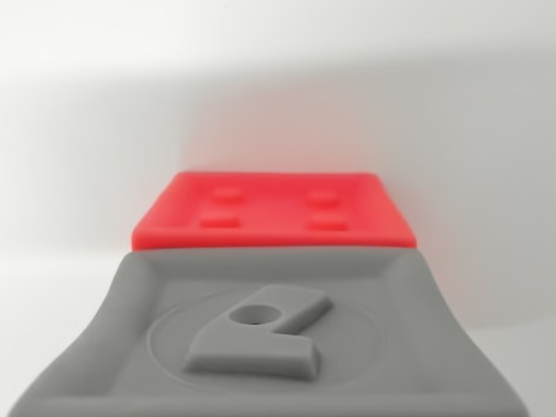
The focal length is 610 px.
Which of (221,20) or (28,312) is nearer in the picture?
(221,20)

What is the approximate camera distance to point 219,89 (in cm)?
15.7

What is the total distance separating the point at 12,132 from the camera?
16.1 centimetres

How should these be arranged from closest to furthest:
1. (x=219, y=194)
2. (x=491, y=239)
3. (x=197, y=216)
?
(x=197, y=216) → (x=219, y=194) → (x=491, y=239)

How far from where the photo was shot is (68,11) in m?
0.153

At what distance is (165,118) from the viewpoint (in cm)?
15.9

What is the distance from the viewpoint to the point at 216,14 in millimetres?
153

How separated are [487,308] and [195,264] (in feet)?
0.346

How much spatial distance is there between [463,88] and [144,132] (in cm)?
8.3

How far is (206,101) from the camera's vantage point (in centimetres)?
15.8

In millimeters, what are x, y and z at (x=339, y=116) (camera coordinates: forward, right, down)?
(159, 16, -24)

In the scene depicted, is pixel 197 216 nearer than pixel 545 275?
Yes

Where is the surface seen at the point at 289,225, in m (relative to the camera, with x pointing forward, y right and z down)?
(0.113, 0.002, 0.003)

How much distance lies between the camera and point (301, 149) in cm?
16.1

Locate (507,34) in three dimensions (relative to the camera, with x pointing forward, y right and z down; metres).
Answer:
(0.153, 0.057, -0.043)

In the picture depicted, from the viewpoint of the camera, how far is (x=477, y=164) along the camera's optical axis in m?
0.161

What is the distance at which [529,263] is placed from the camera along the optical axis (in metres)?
0.168

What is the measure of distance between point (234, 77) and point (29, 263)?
0.077 metres

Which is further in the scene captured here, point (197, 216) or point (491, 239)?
point (491, 239)

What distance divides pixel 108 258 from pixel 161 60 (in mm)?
56

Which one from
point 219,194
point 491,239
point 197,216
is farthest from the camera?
point 491,239

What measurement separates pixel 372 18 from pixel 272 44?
25mm

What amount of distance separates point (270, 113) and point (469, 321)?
0.268 ft
